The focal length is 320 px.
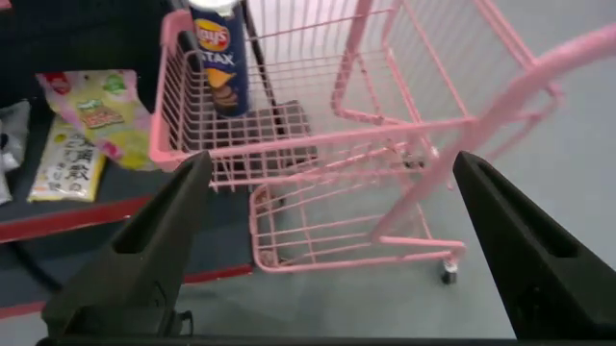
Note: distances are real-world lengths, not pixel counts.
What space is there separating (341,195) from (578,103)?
1.035 meters

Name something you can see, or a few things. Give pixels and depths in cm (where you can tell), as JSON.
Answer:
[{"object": "basket", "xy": [318, 144]}, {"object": "can", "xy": [220, 66], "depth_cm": 46.1}]

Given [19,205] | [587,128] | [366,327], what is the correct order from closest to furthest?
[19,205] → [366,327] → [587,128]

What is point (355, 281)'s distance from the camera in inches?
38.79

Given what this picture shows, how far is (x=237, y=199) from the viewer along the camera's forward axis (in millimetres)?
1022

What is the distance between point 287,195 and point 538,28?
4.966 feet

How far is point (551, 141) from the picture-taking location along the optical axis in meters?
1.165

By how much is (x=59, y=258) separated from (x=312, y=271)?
0.803 meters

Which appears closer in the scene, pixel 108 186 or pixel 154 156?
pixel 154 156

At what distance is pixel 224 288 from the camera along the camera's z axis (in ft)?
3.328

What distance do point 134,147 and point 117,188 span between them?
103mm

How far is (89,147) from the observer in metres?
0.645

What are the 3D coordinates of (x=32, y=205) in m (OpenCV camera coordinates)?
(-0.537, 0.058, 0.619)

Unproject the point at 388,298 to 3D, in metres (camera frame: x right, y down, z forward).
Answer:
(0.251, 0.373, 0.951)

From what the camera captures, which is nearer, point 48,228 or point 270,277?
point 48,228

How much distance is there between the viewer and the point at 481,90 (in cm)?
132.8

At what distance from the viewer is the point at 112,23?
606 mm

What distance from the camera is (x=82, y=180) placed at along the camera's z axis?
614 mm
